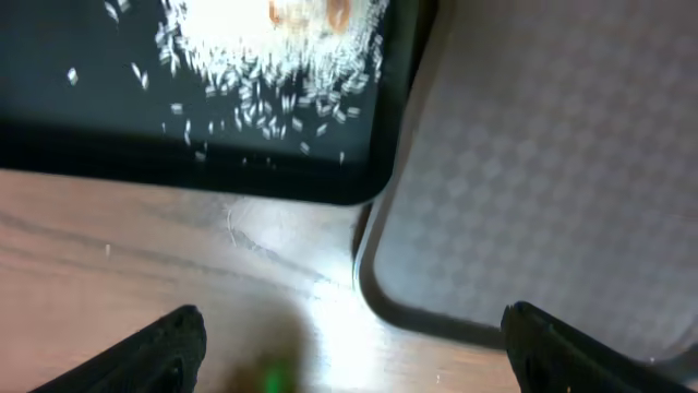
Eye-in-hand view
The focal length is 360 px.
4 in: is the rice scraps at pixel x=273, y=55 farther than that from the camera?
yes
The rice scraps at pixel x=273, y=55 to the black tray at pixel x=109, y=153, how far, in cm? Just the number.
11.4
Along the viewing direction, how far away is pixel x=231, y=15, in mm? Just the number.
195
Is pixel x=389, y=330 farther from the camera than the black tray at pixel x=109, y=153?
yes
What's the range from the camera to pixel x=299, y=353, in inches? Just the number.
10.3
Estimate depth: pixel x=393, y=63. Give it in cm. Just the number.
20.3
